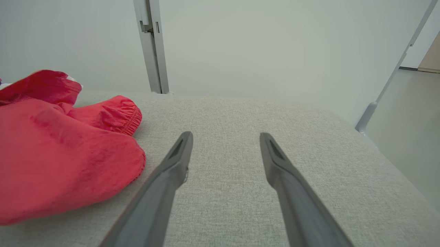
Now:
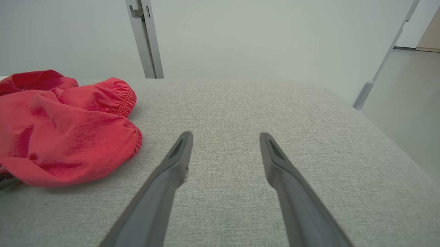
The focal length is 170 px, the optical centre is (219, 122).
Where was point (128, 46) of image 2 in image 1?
[135, 59]
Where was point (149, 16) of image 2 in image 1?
[158, 32]
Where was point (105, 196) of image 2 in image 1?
[104, 224]
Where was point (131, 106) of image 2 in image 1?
[136, 125]
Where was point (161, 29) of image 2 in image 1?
[169, 44]
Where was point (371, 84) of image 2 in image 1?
[374, 105]
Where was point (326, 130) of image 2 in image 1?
[333, 158]
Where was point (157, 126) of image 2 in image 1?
[161, 147]
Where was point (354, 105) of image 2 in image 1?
[356, 127]
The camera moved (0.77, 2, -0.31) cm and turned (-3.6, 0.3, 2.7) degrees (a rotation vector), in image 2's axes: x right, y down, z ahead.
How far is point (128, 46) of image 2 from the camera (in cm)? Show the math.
In image 1: (135, 59)
Lens distortion: small
Corrected for the turn = (135, 59) rotated by (3.6, -0.3, -2.7) degrees = (129, 51)
Shift in y = 51 - 46 = 5 px, too small to triangulate
Estimated depth ~ 63.1 cm
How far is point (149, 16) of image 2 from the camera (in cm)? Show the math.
In image 1: (158, 32)
Lens distortion: small
Corrected for the turn = (158, 32) rotated by (3.6, -0.3, -2.7) degrees = (150, 21)
Shift in y = 21 - 16 = 5 px, too small to triangulate
Estimated depth ~ 57.8 cm
